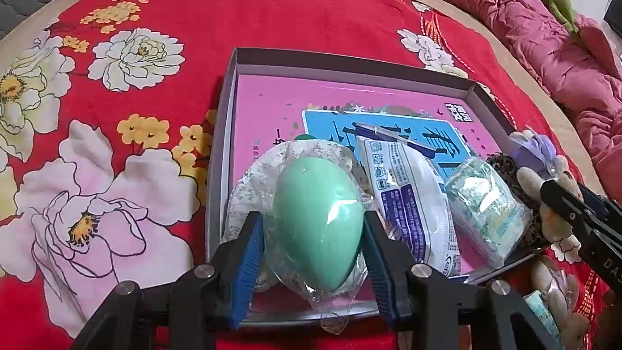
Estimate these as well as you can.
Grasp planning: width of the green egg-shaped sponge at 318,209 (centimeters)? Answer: 3.5 centimeters
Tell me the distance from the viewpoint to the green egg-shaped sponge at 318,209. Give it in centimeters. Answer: 10.2 centimeters
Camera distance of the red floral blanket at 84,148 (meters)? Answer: 0.149 meters
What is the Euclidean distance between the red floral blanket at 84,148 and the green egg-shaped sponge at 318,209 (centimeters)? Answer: 17.7 centimeters
